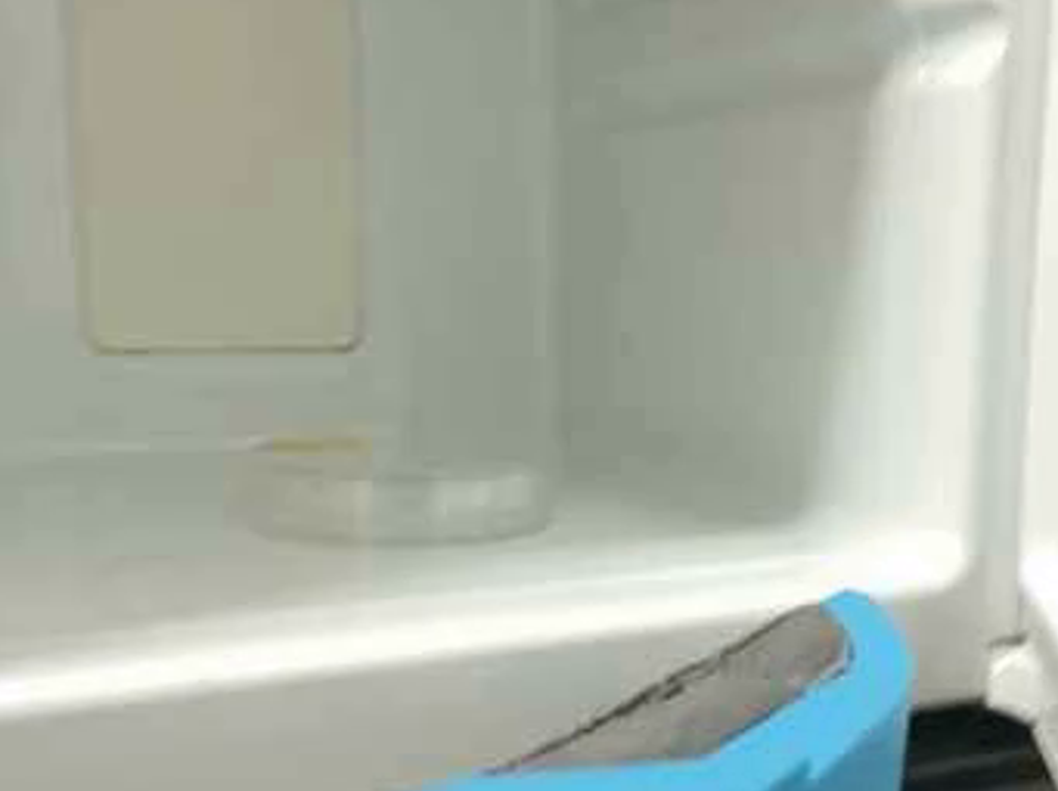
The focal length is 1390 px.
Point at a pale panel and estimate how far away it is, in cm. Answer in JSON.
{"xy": [212, 51], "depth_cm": 49.0}
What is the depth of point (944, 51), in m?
0.343
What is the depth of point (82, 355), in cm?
48.7
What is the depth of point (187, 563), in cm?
34.6
